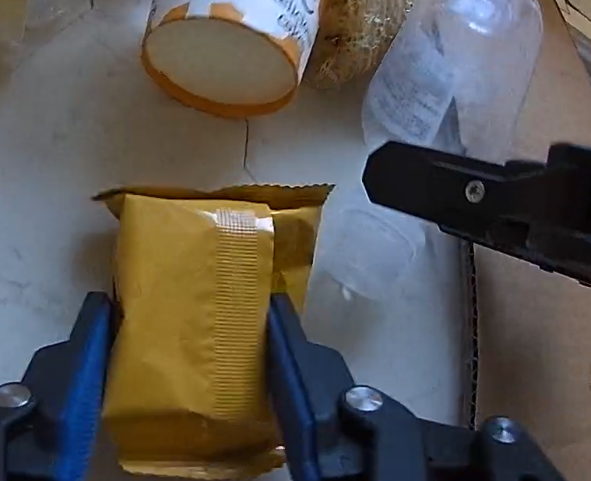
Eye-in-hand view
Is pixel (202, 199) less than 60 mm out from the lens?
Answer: nope
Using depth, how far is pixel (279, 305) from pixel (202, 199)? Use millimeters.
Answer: 32 mm
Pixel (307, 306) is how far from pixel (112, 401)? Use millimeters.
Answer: 72 mm
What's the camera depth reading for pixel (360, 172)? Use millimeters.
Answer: 179 mm
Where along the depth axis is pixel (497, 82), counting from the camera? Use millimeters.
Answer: 149 mm
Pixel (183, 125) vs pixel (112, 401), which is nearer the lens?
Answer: pixel (112, 401)
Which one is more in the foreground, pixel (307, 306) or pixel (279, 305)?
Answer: pixel (279, 305)
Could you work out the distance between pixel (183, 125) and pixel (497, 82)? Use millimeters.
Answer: 110 mm
